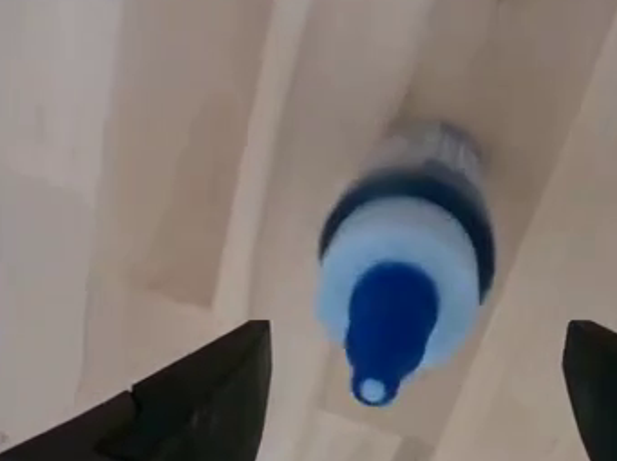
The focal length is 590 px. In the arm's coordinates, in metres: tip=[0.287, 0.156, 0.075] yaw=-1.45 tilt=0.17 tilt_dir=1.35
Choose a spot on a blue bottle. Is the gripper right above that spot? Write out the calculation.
Blue bottle: at (400, 277)
Spot straight below the gripper: (443, 232)
Gap right in the picture ≈ -0.003 m
Gap up in the picture ≈ 0.019 m, ignoring height (the point only appears below the landing spot because of the viewpoint)
Picture right, in the arm's axes = (cos(yaw), sin(yaw)) = (cos(-1.45), sin(-1.45)) = (0.121, -0.993)
Picture up, in the arm's axes = (-sin(yaw), cos(yaw)) = (0.993, 0.121)
Move = gap right × picture right + gap up × picture up = -0.003 × (0.121, -0.993) + 0.019 × (0.993, 0.121) = (0.019, 0.005) m
Goal = tip + move = (0.287, 0.156) + (0.019, 0.005) = (0.306, 0.161) m
Length of the move = √(0.019² + 0.005²) = 0.01965 m
Lined up (within 0.02 m)? 0.01965 < 0.02, so yes
